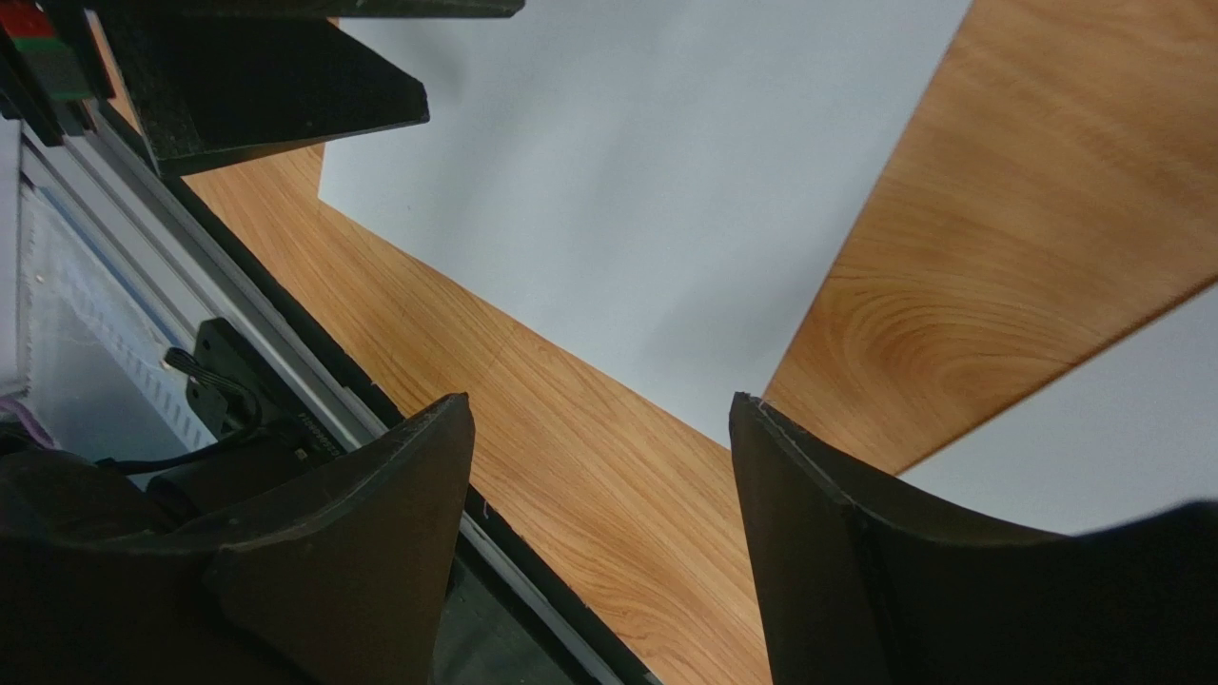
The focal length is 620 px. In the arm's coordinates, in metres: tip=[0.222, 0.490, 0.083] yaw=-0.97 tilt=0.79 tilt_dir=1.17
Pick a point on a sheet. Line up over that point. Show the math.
Sheet: pixel (628, 184)
Going straight down, the gripper lands at: (694, 351)
Offset right in the image ≈ -0.023 m
Offset up in the image ≈ 0.053 m
Image right, in the arm's axes = (cos(yaw), sin(yaw)) = (cos(-0.97), sin(-0.97)) = (0.565, -0.825)
Image up, in the arm's axes = (-sin(yaw), cos(yaw)) = (0.825, 0.565)
Move = offset right × image right + offset up × image up = -0.023 × (0.565, -0.825) + 0.053 × (0.825, 0.565) = (0.031, 0.049) m
Target = tip + move = (0.222, 0.490) + (0.031, 0.049) = (0.253, 0.539) m
Length of the move = √(0.031² + 0.049²) = 0.058 m
Lined up before moving (within 0.02 m)? 0.058 ≥ 0.02, so no
